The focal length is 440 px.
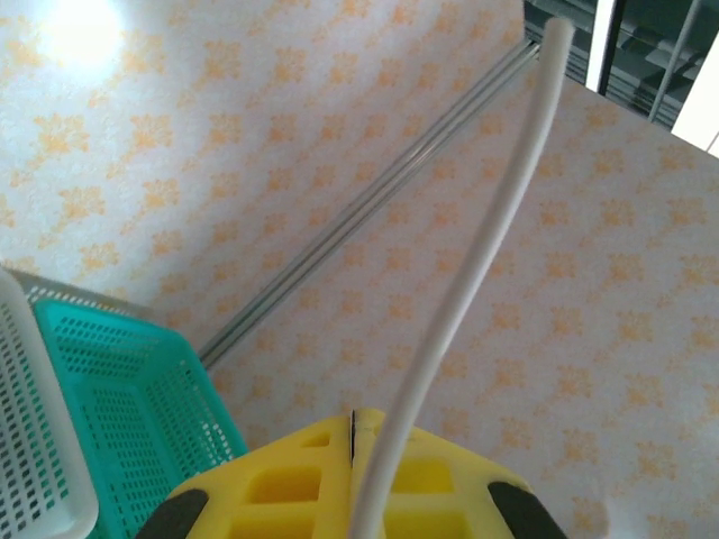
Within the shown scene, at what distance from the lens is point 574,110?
797mm

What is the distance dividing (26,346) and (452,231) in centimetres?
65.8

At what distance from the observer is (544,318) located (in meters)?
0.723

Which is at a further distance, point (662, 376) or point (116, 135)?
point (662, 376)

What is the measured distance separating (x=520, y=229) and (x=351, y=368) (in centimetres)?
39.5

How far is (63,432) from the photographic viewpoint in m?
0.420

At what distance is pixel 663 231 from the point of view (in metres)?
0.688

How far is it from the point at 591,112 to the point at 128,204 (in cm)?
77.6

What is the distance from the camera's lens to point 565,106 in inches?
31.76

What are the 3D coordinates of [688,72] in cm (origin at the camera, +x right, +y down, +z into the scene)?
(168.3, -99.9, 220.7)

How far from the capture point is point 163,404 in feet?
2.276

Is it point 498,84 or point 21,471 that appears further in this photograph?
point 498,84

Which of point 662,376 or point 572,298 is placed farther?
point 572,298

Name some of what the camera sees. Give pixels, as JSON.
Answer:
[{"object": "white cable", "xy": [483, 258]}]

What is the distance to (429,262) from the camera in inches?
32.35

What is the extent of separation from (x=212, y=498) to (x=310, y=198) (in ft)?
2.468

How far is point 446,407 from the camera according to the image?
0.741 meters

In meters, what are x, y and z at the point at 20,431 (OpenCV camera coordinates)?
(-0.325, 0.157, 0.427)
